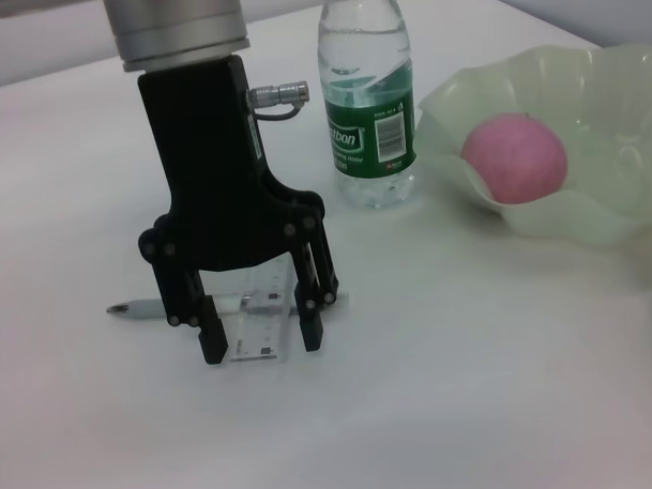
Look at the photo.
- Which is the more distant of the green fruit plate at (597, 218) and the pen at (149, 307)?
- The pen.
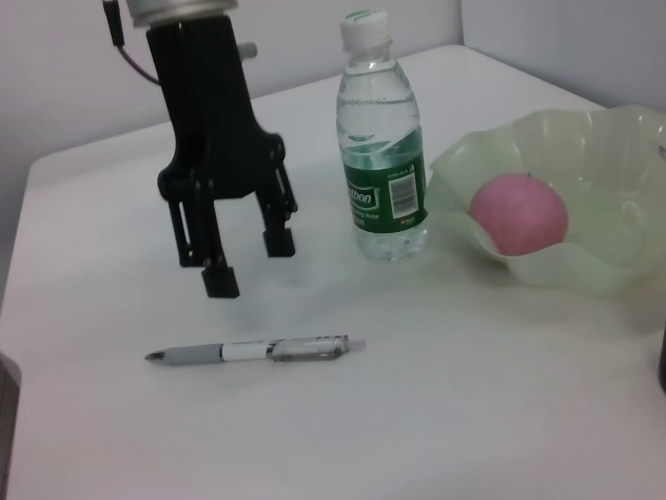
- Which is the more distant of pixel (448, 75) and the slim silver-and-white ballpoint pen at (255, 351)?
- Pixel (448, 75).
